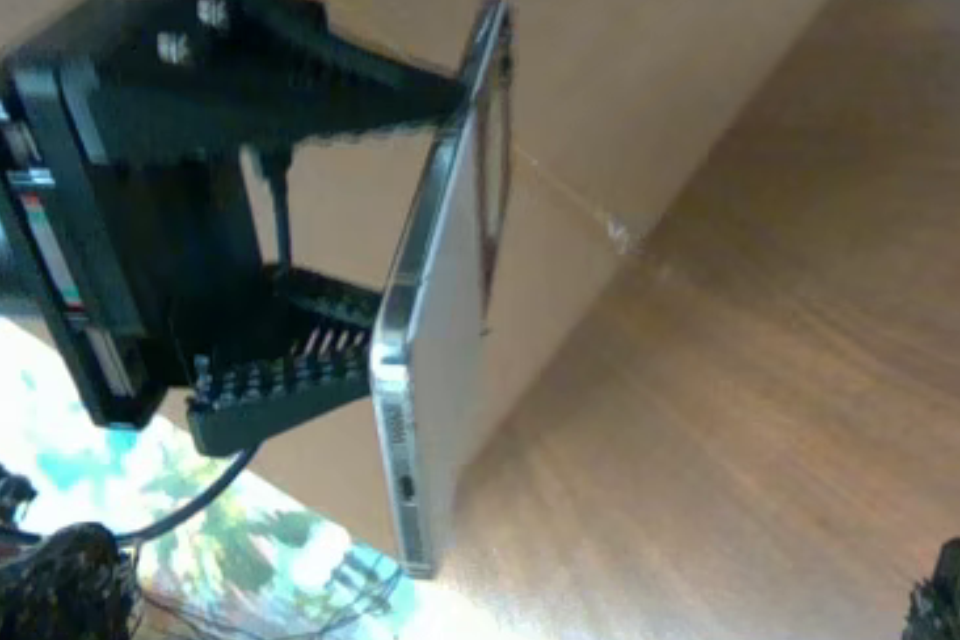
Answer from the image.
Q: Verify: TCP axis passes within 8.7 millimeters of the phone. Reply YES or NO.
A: NO
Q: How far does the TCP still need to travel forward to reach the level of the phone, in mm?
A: 75 millimeters.
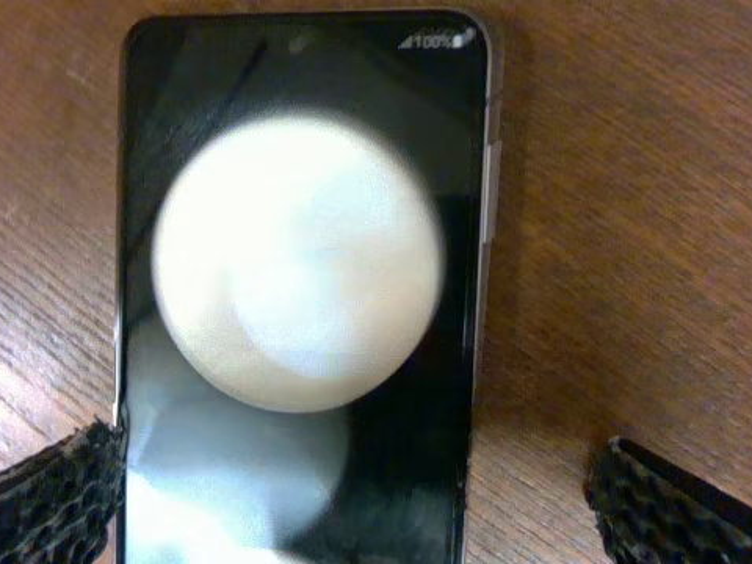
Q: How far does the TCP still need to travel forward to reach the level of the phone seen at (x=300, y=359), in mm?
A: 10 millimeters.
